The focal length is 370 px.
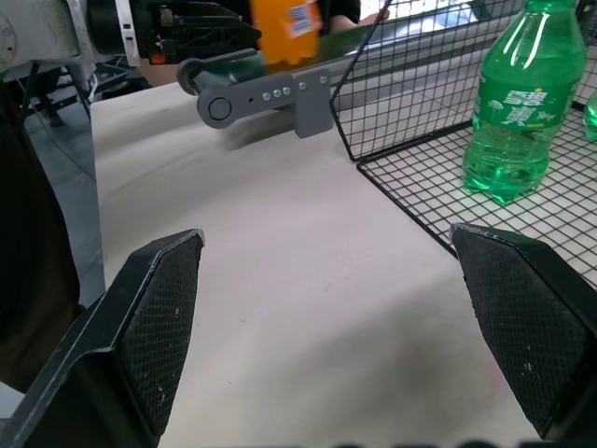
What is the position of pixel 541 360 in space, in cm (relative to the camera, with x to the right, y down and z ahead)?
(4.6, 2.5, 6.7)

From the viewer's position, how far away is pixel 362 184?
331 mm

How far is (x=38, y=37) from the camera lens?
28.0cm

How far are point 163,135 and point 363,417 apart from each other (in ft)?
1.266

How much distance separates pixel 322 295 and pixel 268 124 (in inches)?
10.22

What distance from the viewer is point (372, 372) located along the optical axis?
0.197m

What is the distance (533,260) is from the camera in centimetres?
7.0

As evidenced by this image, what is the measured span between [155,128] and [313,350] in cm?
37.1

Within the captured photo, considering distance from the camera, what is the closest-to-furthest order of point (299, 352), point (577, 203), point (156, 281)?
point (156, 281), point (299, 352), point (577, 203)

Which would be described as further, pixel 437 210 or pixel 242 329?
pixel 437 210

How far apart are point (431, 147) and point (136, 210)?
290 mm

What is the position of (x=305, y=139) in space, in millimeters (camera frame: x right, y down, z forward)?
(13, -91, 402)

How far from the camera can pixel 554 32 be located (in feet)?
0.739

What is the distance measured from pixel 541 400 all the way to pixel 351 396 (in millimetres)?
135

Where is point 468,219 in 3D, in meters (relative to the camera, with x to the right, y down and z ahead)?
(0.135, -0.002, 0.283)

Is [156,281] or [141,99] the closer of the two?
[156,281]

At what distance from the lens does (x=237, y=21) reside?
32.1 centimetres

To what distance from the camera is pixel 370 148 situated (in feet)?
1.220

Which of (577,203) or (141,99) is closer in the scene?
(577,203)

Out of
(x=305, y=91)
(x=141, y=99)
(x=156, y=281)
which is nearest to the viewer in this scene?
(x=156, y=281)

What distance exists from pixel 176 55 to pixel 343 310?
26.0 centimetres

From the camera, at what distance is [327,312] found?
230 mm

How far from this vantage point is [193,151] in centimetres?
41.0
